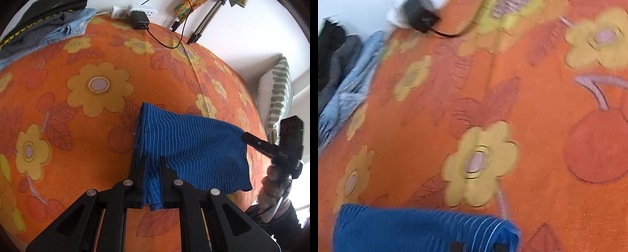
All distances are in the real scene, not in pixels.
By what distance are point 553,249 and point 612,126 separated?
0.251 ft

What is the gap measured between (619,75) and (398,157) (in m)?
0.216

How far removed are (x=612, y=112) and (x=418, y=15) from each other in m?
0.336

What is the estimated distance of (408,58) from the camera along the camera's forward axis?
1.418 feet

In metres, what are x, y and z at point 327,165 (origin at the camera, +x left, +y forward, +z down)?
(0.258, 0.459, 0.061)

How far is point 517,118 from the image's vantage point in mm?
202

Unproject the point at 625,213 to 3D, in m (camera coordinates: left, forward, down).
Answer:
(-0.074, 0.118, 0.039)

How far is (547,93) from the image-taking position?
0.648 feet

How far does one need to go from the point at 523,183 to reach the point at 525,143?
29 millimetres

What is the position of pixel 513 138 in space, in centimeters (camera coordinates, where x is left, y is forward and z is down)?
(-2.8, 19.4, 0.8)

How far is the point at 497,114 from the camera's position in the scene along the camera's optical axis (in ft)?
0.717

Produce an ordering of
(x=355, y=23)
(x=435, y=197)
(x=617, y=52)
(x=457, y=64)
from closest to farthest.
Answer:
(x=617, y=52) < (x=435, y=197) < (x=457, y=64) < (x=355, y=23)

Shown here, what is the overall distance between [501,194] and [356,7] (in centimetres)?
57.6

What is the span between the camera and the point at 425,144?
261 mm

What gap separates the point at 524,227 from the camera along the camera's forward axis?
150 millimetres

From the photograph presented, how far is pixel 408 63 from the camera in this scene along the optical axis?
41.4 cm

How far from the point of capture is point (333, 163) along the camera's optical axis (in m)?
0.439

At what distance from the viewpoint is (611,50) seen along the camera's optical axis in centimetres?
18.0

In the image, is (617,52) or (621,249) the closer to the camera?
(621,249)

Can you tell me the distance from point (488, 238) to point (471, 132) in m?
0.114

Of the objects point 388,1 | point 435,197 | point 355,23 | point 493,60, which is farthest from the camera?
point 355,23

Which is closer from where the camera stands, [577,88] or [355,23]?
[577,88]

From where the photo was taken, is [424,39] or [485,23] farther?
[424,39]
